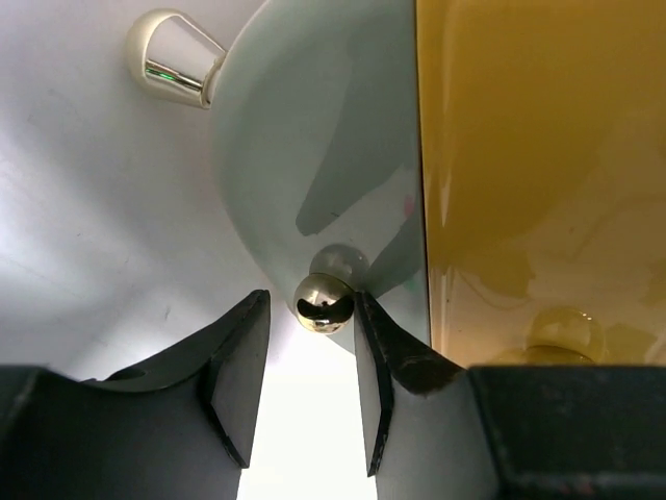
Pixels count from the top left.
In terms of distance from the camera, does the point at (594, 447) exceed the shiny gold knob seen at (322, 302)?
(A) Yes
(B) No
B
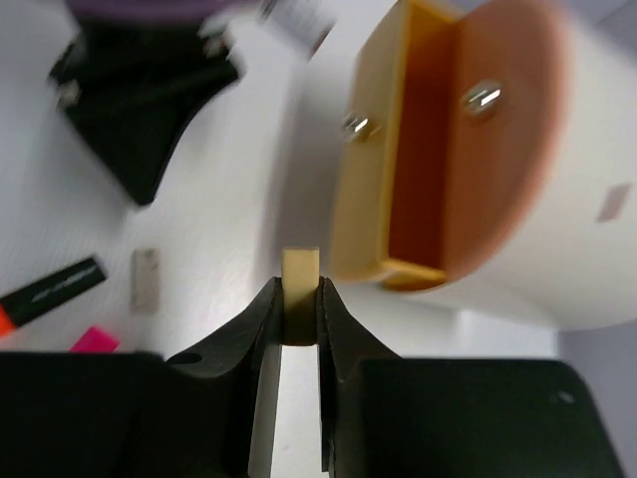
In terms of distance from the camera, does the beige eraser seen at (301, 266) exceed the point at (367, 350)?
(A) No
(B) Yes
B
